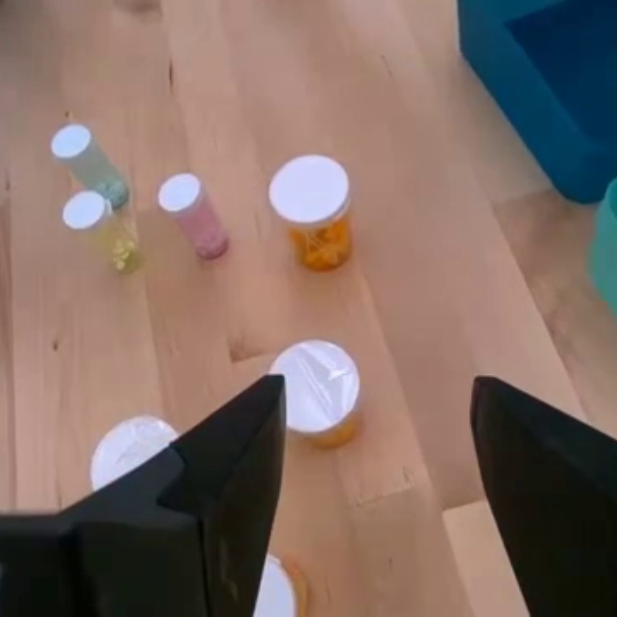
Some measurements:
Question: Splitting the image with a vertical line between the white cap at (307, 191) and the bottle at (182, 197), is the bottle at (182, 197) in the right or left part? Answer in JSON.
Answer: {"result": "left"}

Question: A tight bounding box around the white cap at (307, 191) must grow to also include the bottle at (182, 197). Which side edge has to be pushed outward, the right or left one? Answer in JSON.
Answer: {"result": "left"}

Question: Would the left arm have the shorter reach to the blue bin at (612, 84), if arms stood at the photo's left and right edges? Answer in JSON.
Answer: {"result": "no"}

Question: If the blue bin at (612, 84) were pushed to the left in the image, would it end up nearer the photo's centre? Answer in JSON.
Answer: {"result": "yes"}

